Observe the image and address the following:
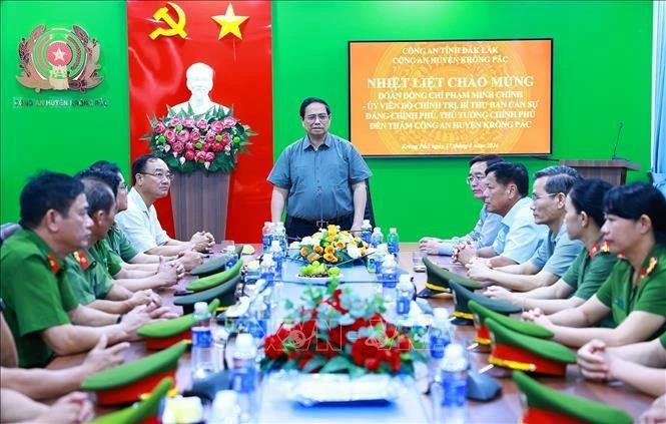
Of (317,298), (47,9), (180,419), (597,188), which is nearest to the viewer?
(180,419)

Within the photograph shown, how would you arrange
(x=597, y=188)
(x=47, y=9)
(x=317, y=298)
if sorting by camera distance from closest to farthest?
1. (x=317, y=298)
2. (x=597, y=188)
3. (x=47, y=9)

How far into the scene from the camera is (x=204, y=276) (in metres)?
3.56

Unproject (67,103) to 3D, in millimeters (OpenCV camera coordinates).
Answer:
(-2334, -951, 7047)

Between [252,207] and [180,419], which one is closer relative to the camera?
[180,419]

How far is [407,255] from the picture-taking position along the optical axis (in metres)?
4.89

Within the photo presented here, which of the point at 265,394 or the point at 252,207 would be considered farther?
the point at 252,207

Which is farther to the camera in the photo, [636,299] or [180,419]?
[636,299]

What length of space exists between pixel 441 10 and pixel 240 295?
15.2 feet

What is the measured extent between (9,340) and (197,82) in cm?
504

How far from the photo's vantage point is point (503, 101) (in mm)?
6969

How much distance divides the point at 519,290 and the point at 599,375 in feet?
5.00

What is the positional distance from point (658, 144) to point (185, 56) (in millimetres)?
4211

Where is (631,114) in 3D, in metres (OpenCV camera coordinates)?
(2.65, -0.86, 7.12)

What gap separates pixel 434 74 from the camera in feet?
22.9

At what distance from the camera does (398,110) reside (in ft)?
22.9

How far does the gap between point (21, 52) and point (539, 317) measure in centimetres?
576

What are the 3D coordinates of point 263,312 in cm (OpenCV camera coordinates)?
(-22, 32, 255)

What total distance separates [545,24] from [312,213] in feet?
10.4

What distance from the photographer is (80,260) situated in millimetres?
3068

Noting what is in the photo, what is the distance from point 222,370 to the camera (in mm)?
2062

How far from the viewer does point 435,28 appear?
7000 millimetres

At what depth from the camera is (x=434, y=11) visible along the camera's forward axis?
23.0 ft
